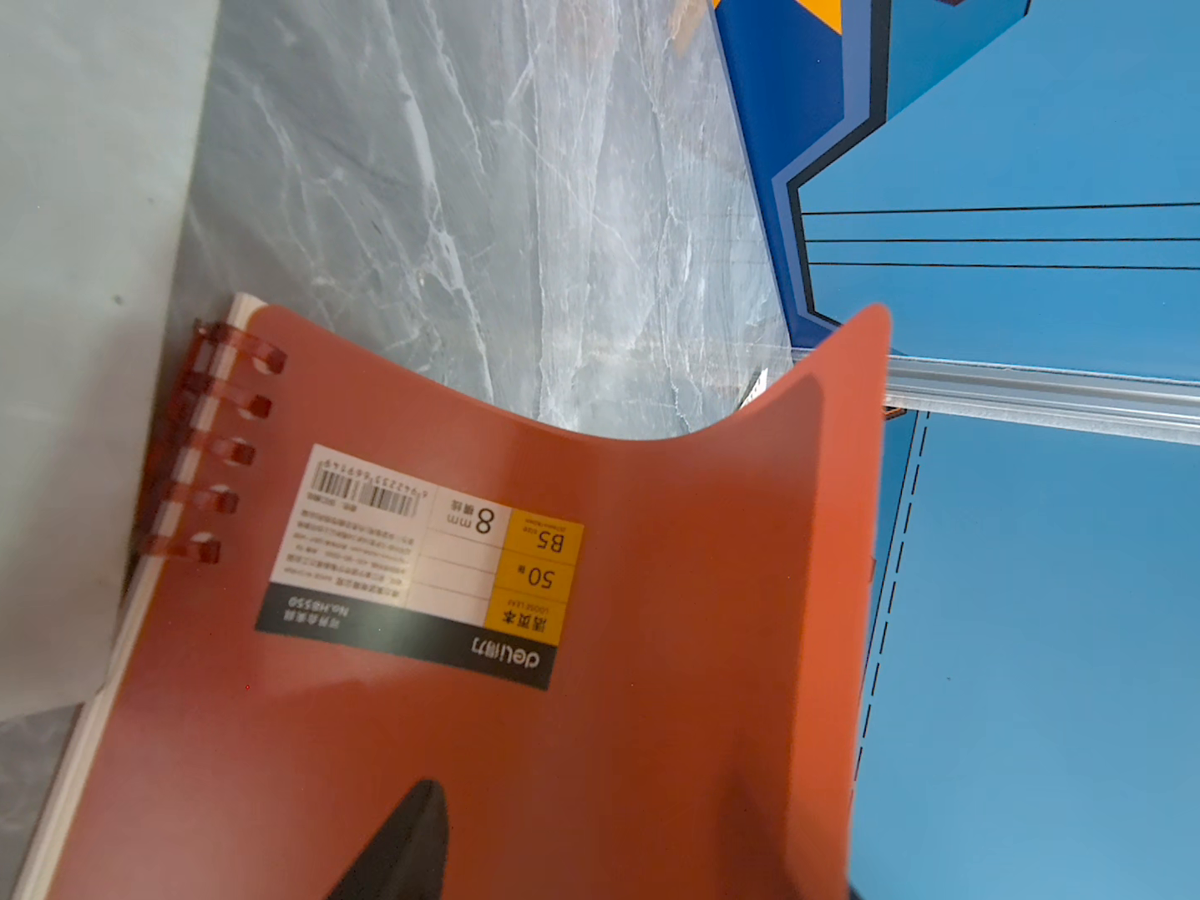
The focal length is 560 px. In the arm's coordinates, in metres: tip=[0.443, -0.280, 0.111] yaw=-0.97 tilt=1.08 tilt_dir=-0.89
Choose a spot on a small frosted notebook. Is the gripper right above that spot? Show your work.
Small frosted notebook: at (464, 745)
Spot straight below the gripper: (595, 809)
Offset right in the picture ≈ 0.014 m, after correcting for the viewing angle (in raw pixels, the point is left of the landing spot)
Offset up in the picture ≈ -0.020 m, after correcting for the viewing angle (in raw pixels, the point is above the landing spot)
Picture right, in the arm's axes = (cos(yaw), sin(yaw)) = (cos(-0.97), sin(-0.97)) = (0.565, -0.825)
Picture up, in the arm's axes = (-sin(yaw), cos(yaw)) = (0.825, 0.565)
Move = offset right × picture right + offset up × picture up = 0.014 × (0.565, -0.825) + (-0.020) × (0.825, 0.565) = (-0.009, -0.023) m
Goal = tip + move = (0.443, -0.280) + (-0.009, -0.023) = (0.434, -0.303) m
Distance to move = √((-0.009)² + (-0.023)²) = 0.025 m
Lined up (within 0.02 m)? 0.025 ≥ 0.02, so no
